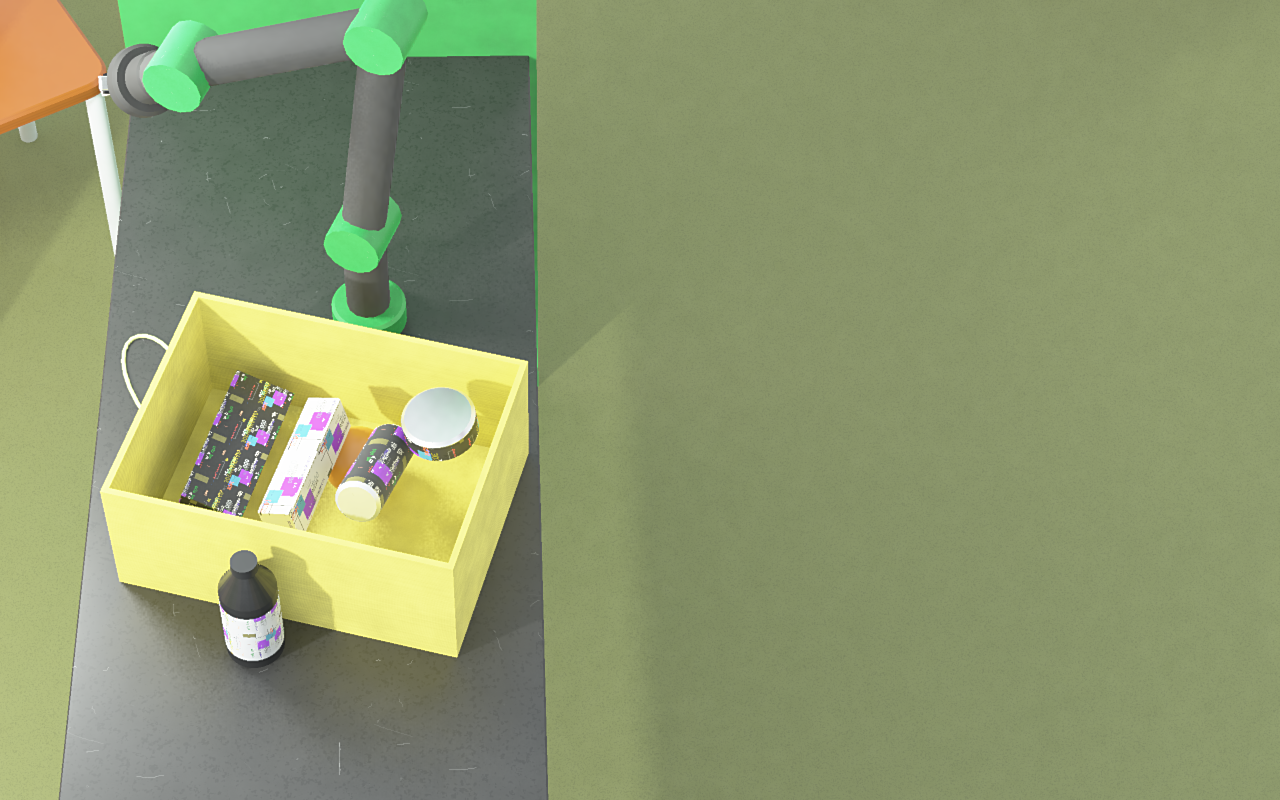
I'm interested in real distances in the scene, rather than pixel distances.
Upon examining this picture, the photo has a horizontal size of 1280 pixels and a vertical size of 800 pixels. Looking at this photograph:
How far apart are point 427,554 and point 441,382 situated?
200 millimetres

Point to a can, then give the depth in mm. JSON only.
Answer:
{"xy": [374, 474], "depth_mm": 2999}

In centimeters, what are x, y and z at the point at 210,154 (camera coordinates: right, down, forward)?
(-55.6, -31.8, 350.7)

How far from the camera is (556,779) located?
3749 millimetres

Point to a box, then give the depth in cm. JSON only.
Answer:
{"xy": [237, 446], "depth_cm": 310.5}

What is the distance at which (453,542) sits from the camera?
312.6 centimetres

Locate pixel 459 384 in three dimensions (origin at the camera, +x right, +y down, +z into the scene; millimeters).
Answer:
(-209, -18, 3135)

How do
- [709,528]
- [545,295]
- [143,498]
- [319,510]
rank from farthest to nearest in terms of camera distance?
[545,295] → [709,528] → [319,510] → [143,498]

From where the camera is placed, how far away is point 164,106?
299.3 centimetres

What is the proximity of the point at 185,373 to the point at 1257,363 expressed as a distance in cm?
186.6

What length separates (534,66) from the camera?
3654mm

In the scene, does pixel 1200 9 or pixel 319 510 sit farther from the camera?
pixel 1200 9

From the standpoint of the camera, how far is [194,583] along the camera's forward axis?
3.048 metres

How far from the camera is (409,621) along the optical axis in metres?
2.998

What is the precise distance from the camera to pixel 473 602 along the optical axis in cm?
306.1

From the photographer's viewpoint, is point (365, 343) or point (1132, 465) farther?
point (1132, 465)

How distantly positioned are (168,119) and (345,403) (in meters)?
0.563

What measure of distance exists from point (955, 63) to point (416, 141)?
1.425m

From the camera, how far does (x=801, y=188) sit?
446.6cm
